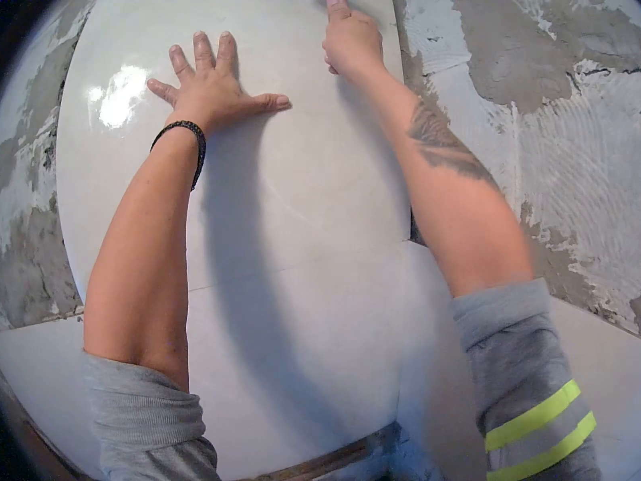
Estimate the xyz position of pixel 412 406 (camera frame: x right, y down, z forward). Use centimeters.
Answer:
(25.7, 49.5, 57.1)

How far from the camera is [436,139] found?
182 mm

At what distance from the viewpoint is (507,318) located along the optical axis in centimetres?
12.9

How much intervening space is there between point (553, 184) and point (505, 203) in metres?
0.119

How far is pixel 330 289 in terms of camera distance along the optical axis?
415 mm

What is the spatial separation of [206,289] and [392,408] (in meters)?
0.635

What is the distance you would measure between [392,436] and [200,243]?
869 mm

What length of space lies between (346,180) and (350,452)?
819 mm

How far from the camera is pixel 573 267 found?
164 millimetres

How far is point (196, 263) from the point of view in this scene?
0.297 metres

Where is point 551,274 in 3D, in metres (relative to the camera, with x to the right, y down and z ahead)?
(0.270, 0.038, 0.193)

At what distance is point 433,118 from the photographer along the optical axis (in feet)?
0.615

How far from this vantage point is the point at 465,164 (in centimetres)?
17.0

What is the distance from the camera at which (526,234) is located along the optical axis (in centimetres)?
22.7

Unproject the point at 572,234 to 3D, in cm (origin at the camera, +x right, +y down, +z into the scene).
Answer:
(27.3, -1.0, 16.2)

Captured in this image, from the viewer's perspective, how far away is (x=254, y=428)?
39.8 centimetres

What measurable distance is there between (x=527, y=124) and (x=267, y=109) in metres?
0.332
